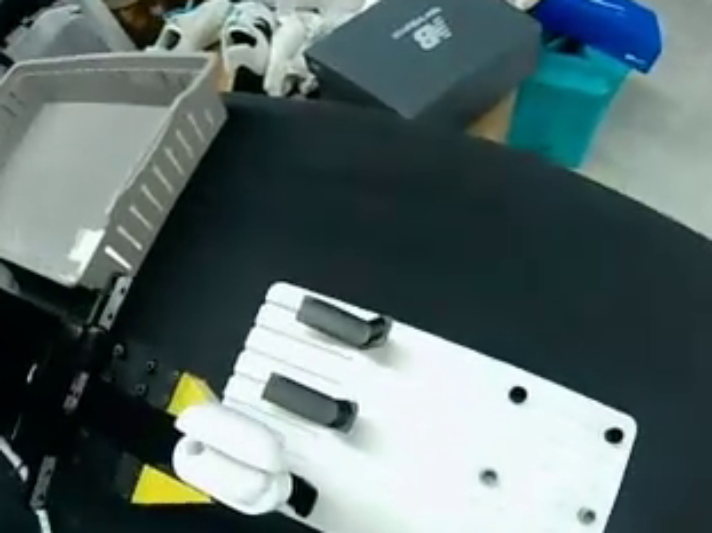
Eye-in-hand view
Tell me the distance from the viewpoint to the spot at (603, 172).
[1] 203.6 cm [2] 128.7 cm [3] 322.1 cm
[2] 128.7 cm
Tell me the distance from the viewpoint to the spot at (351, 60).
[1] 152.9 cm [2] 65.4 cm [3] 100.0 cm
[2] 65.4 cm
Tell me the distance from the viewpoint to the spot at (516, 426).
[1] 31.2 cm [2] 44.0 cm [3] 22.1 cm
[1] 31.2 cm
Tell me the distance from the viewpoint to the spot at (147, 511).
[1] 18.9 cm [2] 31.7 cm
[2] 31.7 cm
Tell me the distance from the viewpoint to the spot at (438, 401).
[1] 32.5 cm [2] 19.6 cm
[1] 32.5 cm
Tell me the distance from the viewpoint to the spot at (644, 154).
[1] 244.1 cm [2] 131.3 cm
[2] 131.3 cm
